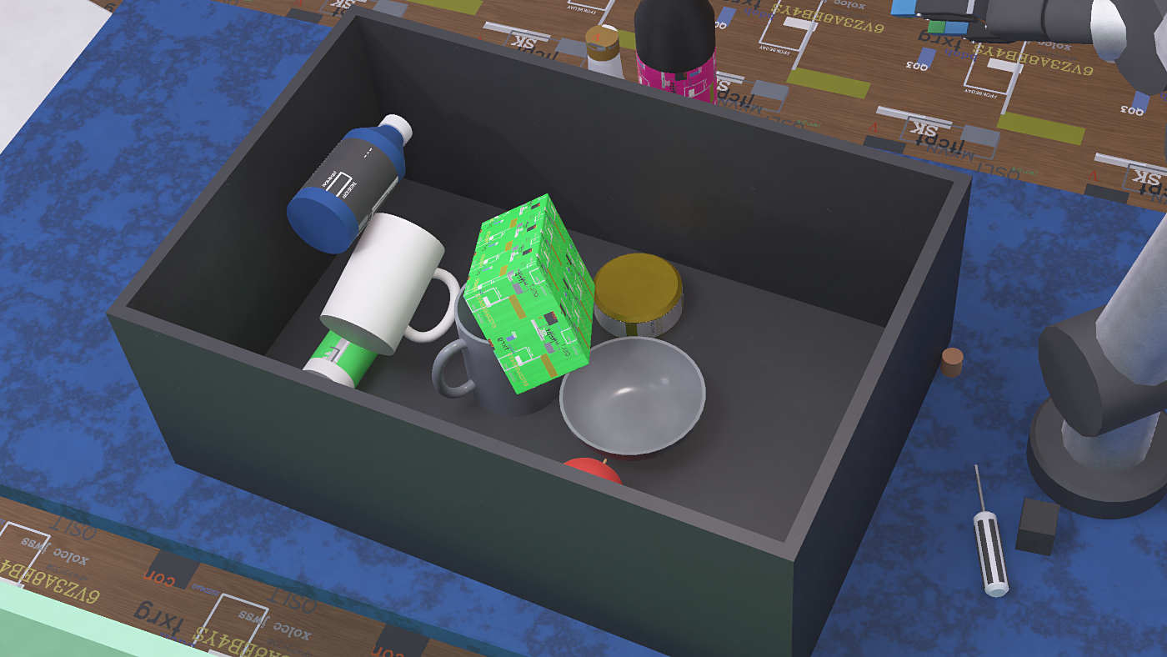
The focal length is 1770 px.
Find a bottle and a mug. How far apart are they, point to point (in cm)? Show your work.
Bottle: at (350, 185), depth ≈ 156.0 cm
Mug: at (388, 286), depth ≈ 156.8 cm
Offset in the image plane ≈ 9.4 cm
Depth offset = 156.8 − 156.0 = 0.8 cm
Distance = √(offset in the image plane² + depth offset²) = √(9.4² + 0.8²) = 9.4 cm
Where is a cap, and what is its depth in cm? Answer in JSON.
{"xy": [951, 362], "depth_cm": 159.4}
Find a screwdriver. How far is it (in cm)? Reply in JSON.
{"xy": [989, 548], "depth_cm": 147.3}
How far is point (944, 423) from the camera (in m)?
1.578
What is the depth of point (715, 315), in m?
1.670
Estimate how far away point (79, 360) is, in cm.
170.2
